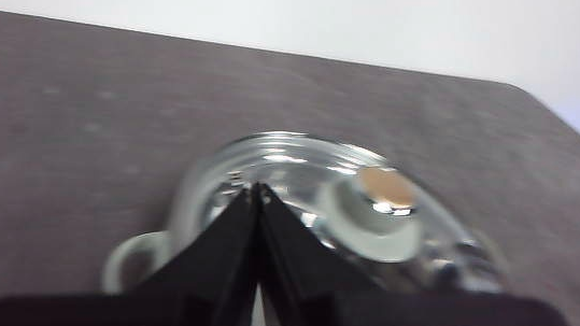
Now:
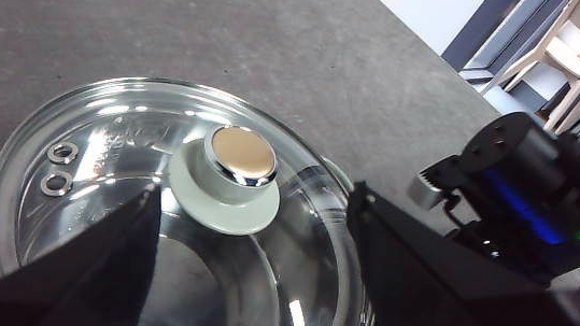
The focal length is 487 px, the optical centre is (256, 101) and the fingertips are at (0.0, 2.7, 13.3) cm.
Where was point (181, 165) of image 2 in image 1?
[332, 199]
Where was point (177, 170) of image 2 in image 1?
[328, 203]
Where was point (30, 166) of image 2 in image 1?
[210, 189]
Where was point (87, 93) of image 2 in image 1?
[255, 140]
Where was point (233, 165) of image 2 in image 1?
[375, 196]
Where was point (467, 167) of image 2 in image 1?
out of view
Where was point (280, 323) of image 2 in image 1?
out of view
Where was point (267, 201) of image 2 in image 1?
[407, 236]
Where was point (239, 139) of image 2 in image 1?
[384, 178]
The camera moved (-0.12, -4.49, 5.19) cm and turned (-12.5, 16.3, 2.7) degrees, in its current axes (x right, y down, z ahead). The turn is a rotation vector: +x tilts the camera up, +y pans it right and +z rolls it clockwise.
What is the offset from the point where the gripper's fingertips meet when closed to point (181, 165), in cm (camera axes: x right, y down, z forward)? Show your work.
Same point in image 1: (332, 199)
Lens distortion: small
Corrected for the turn = (332, 199) rotated by (12.5, -16.3, -2.7) degrees = (194, 90)
Parallax in y = 90 - 165 = -75 px
Pixels from centre = 90 - 101 = -11 px
Depth = (focal length * move down - pixels from centre * move ahead) / parallax = (487 * (-4.49) - (-11) * 5.19) / (-75) = (-2186.63 - (-57.09)) / (-75) = -2129.54 / (-75) = 28.4 cm
Right of the camera = (x - centre x) * depth / focal length = (181 - 256) * 28.4 / 487 = -4.4 cm
Down from the camera = (y - centre y) * depth / focal length = (165 - 101) * 28.4 / 487 = 3.7 cm
Offset = (right, down, depth) - fingertips = (-4.4, 3.7, 28.4) - (0.0, 2.7, 13.3) = (-4.4, 1.0, 15.1) cm
Would the fingertips close on that exact spot? no
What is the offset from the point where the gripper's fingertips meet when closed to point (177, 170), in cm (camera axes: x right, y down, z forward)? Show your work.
Same point in image 1: (328, 203)
Lens distortion: small
Corrected for the turn = (328, 203) rotated by (12.5, -16.3, -2.7) degrees = (190, 94)
Parallax in y = 94 - 170 = -76 px
Pixels from centre = 94 - 101 = -7 px
Depth = (focal length * move down - pixels from centre * move ahead) / parallax = (487 * (-4.49) - (-7) * 5.19) / (-76) = (-2186.63 - (-36.33)) / (-76) = -2150.3 / (-76) = 28.3 cm
Right of the camera = (x - centre x) * depth / focal length = (177 - 256) * 28.3 / 487 = -4.6 cm
Down from the camera = (y - centre y) * depth / focal length = (170 - 101) * 28.3 / 487 = 4.0 cm
Offset = (right, down, depth) - fingertips = (-4.6, 4.0, 28.3) - (0.0, 2.7, 13.3) = (-4.6, 1.3, 15.0) cm
Would the fingertips close on that exact spot? no
